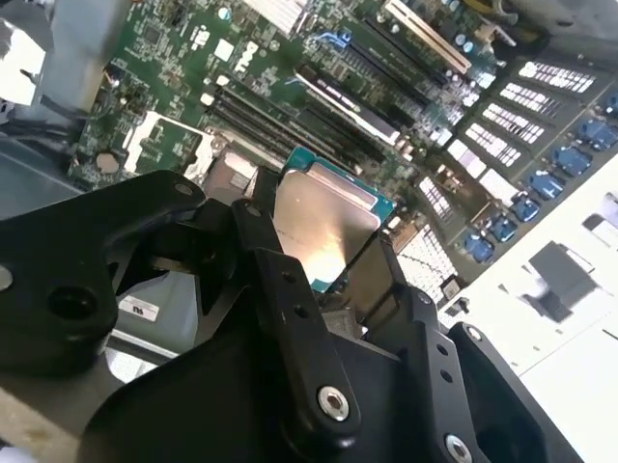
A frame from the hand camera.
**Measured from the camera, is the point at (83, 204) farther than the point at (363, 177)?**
no

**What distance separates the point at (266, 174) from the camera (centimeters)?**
14.0 cm

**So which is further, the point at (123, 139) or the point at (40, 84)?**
the point at (123, 139)

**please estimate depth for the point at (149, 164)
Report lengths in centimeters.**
36.4 cm

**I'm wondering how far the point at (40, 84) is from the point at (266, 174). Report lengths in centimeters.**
21.6 cm

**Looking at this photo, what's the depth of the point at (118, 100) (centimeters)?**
33.4 cm

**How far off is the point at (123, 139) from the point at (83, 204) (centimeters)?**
30.6 cm

